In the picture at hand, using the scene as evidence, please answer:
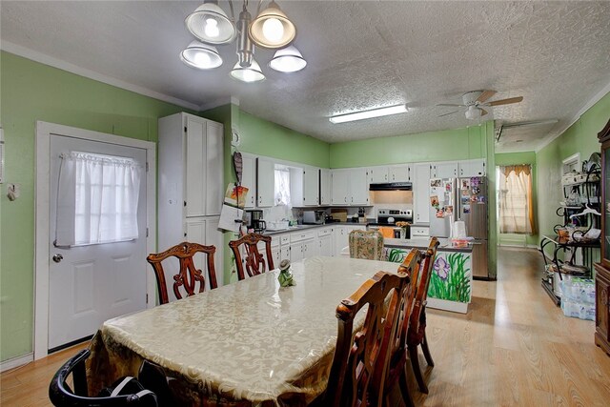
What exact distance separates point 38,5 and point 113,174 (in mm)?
1521

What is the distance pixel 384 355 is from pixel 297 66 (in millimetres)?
1825

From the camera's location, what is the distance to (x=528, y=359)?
2.46m

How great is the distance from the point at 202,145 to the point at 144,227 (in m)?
1.16

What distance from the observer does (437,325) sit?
10.3 feet

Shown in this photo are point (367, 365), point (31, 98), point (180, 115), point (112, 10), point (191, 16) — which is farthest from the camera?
point (180, 115)

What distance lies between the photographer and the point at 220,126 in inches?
150

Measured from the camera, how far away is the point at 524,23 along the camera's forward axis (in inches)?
85.4

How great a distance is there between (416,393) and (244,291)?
4.70 feet

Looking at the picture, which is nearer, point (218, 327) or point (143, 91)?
point (218, 327)

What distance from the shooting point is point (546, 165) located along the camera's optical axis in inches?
262

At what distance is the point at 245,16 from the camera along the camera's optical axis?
1.69 m

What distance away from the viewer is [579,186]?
4148mm

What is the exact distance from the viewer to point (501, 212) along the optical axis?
801cm

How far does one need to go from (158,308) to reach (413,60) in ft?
9.34

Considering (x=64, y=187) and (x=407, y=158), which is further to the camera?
(x=407, y=158)

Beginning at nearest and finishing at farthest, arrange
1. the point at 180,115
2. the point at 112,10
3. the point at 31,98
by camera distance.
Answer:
1. the point at 112,10
2. the point at 31,98
3. the point at 180,115

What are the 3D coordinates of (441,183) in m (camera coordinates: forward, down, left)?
(4.96, -0.34, -2.30)

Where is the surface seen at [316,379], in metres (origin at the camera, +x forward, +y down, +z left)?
(1.04, 0.63, -0.04)

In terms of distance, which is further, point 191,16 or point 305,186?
point 305,186

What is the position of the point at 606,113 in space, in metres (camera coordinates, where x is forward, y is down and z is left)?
(3.38, -1.03, -3.46)

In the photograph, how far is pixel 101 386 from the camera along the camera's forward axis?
1281 millimetres

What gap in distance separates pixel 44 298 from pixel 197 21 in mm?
2694
